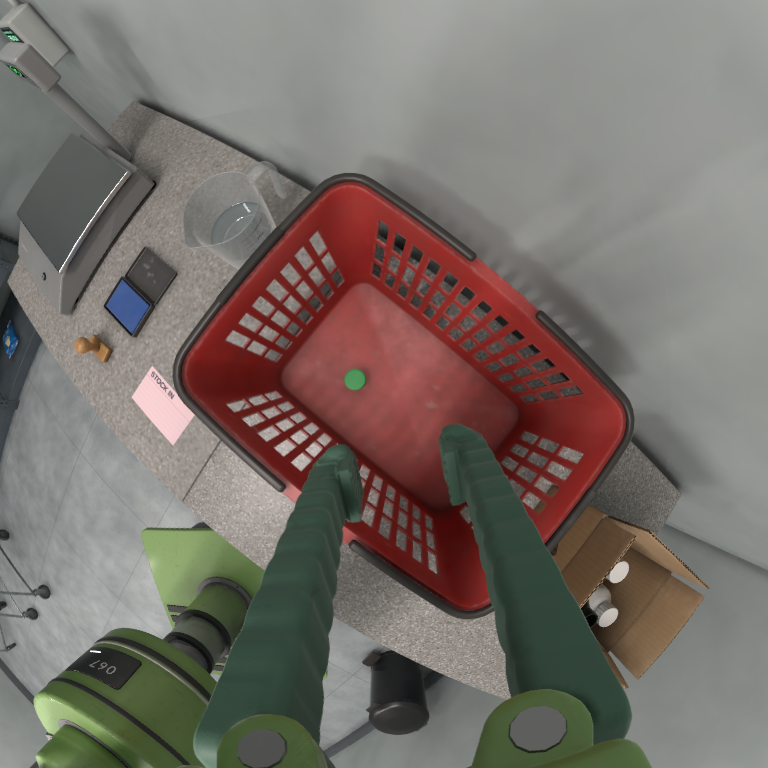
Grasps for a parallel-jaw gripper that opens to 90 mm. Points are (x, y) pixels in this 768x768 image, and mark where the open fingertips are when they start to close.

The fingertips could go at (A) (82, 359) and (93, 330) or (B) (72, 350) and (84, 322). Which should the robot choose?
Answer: A

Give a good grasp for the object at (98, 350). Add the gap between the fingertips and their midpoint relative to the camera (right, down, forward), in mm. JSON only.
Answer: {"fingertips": [[86, 366], [90, 325]], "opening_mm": 75, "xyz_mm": [-546, -71, 518]}

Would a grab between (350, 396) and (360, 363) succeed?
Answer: Yes

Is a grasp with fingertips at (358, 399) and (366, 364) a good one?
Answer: Yes

